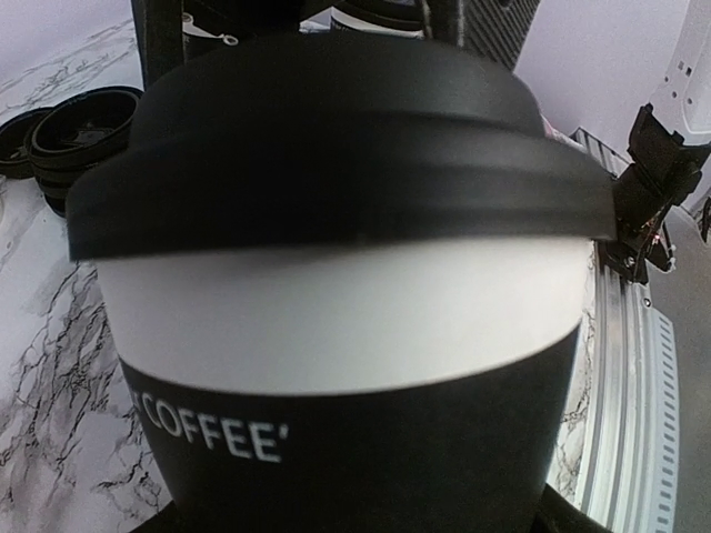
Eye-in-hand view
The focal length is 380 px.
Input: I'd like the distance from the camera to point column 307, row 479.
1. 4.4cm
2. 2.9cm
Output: 1.
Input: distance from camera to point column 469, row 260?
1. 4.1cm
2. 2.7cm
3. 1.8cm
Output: 1.
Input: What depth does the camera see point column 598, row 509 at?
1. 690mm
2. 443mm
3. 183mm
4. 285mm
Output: 3.
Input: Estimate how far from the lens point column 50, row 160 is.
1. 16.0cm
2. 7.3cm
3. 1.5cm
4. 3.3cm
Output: 1.
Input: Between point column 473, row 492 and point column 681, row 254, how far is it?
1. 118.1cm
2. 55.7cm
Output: 2.
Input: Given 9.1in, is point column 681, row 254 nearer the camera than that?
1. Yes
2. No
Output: 2.
